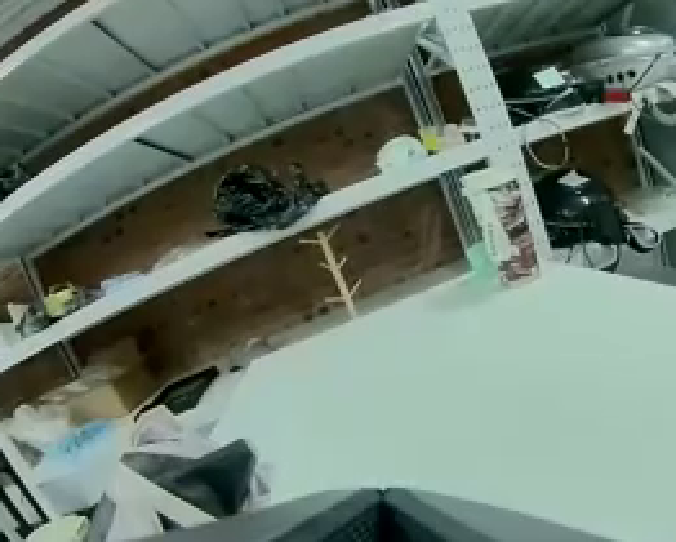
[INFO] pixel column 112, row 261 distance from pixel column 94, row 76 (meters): 0.83
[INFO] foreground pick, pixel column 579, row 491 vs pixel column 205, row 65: pixel column 579, row 491
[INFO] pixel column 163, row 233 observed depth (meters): 1.74
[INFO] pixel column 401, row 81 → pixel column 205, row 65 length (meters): 0.86
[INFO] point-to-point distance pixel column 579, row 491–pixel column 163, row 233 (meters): 1.84
